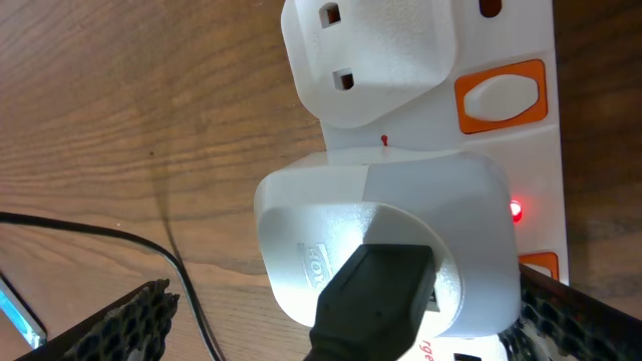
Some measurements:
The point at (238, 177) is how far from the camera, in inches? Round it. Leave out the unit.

7

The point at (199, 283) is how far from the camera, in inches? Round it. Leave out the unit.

9

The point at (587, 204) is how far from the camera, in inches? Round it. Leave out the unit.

4

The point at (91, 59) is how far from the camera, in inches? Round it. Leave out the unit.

8

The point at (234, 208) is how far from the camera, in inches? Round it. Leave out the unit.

7

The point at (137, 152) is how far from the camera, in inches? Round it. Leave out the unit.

8

